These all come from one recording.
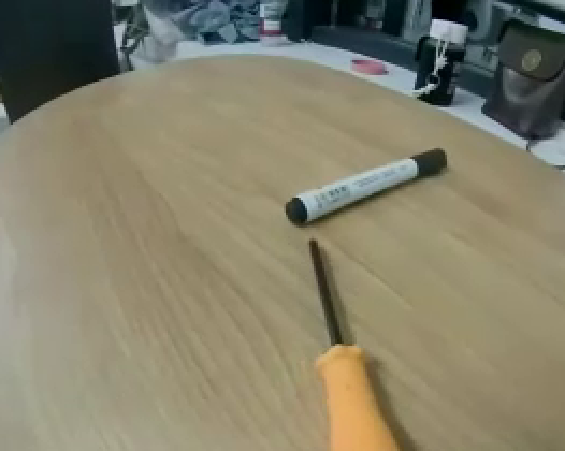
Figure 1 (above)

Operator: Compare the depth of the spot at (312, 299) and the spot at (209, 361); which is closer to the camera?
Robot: spot at (209, 361)
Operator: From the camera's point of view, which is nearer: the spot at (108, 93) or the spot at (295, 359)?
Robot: spot at (295, 359)
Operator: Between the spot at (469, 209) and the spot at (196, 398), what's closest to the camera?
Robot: spot at (196, 398)
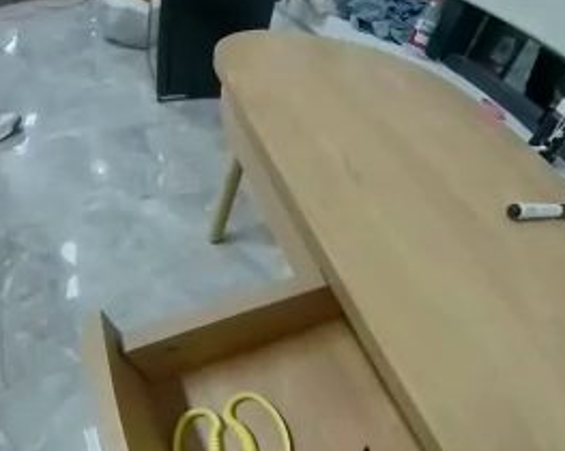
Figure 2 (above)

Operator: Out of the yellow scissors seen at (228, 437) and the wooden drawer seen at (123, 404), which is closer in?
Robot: wooden drawer
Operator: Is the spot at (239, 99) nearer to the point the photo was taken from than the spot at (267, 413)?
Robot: No
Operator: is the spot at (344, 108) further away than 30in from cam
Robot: No
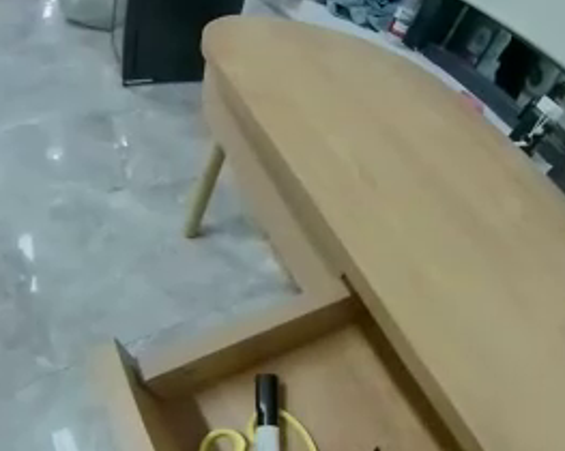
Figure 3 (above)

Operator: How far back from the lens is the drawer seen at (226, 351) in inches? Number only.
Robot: 7.9
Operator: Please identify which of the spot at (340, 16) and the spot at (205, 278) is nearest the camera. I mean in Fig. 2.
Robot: spot at (205, 278)
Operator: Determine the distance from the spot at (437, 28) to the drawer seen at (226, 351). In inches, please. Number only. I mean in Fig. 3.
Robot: 50.6
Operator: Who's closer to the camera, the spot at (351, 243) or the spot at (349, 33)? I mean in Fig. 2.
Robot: spot at (351, 243)
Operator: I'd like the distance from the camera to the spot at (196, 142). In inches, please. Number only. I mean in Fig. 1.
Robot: 11.7
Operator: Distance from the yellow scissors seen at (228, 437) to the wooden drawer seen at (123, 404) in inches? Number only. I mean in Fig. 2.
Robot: 3.4
